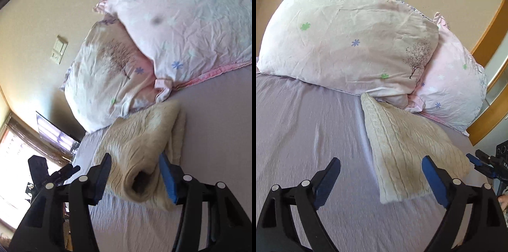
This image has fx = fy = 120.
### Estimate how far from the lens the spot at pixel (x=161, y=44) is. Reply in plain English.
The distance from the camera to the spot at pixel (x=161, y=44) is 0.210 metres.

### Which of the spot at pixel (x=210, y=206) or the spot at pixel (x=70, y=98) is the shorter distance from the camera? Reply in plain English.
Depth-wise, of the spot at pixel (x=210, y=206) and the spot at pixel (x=70, y=98), the nearer is the spot at pixel (x=210, y=206).

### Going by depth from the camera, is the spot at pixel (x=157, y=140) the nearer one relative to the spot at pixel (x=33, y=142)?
yes

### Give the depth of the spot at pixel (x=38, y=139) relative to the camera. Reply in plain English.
The spot at pixel (x=38, y=139) sits 2.903 metres from the camera.

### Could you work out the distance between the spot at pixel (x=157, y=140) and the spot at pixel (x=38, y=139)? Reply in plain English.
Taking depth into account, the spot at pixel (x=157, y=140) and the spot at pixel (x=38, y=139) are 3.874 metres apart.

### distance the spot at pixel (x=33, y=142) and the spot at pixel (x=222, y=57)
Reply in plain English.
Measured point to point, the spot at pixel (x=33, y=142) and the spot at pixel (x=222, y=57) are 4.081 metres apart.

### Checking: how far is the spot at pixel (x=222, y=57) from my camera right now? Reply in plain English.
The depth of the spot at pixel (x=222, y=57) is 0.156 metres.

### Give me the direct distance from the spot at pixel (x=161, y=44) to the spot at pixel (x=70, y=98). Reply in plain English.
Taking depth into account, the spot at pixel (x=161, y=44) and the spot at pixel (x=70, y=98) are 0.511 metres apart.

